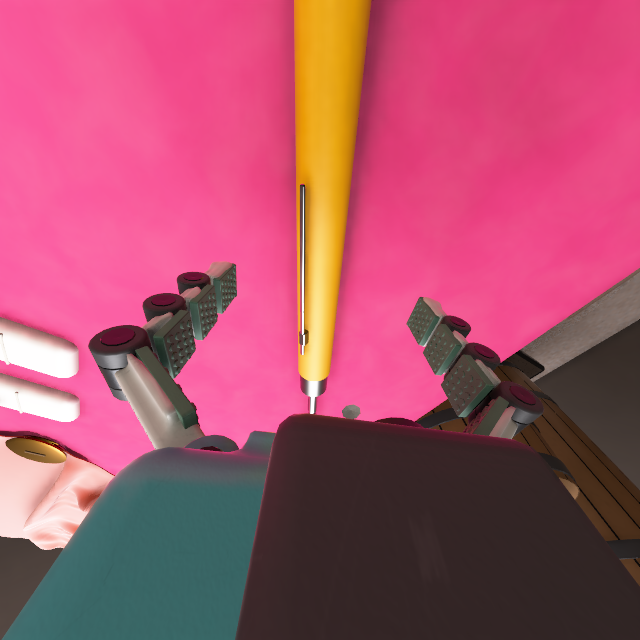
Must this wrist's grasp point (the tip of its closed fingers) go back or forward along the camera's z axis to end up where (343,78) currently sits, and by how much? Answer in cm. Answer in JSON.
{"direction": "back", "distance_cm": 4.0}

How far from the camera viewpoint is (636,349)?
108.8cm

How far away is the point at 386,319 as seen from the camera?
228 mm

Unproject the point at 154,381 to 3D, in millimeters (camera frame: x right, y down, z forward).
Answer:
(-47, 17, 64)

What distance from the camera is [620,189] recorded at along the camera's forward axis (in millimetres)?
162

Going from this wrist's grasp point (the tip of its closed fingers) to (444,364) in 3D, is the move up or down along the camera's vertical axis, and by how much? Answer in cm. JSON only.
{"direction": "down", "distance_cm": 3.9}

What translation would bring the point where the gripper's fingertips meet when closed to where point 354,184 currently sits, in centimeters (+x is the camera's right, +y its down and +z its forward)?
(2.0, -8.1, 1.4)

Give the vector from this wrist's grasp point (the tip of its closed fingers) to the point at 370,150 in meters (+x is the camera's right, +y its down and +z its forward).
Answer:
(0.029, -0.097, 0.003)

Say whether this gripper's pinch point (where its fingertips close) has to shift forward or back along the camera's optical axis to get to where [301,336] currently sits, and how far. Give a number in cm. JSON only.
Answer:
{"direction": "forward", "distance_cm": 5.2}

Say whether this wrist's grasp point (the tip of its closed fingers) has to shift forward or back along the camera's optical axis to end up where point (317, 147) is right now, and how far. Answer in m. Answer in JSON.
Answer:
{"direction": "back", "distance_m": 0.024}

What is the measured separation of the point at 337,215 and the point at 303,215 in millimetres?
22

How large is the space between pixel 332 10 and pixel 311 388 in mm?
259

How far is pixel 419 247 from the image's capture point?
0.19m

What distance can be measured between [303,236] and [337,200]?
3.0 cm

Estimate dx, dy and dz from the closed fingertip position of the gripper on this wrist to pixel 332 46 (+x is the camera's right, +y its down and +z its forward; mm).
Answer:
(1, -107, -46)

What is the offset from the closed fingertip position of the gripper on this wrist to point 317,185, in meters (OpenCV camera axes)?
(-0.006, -0.064, -0.014)

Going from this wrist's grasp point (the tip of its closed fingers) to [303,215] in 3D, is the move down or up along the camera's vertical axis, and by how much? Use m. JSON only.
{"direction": "up", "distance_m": 0.049}

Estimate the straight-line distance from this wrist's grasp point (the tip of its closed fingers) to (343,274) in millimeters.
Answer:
60

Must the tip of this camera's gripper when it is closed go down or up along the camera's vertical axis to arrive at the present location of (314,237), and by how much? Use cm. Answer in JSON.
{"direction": "up", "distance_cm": 3.9}

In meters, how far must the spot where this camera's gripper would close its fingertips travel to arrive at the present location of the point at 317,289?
0.03
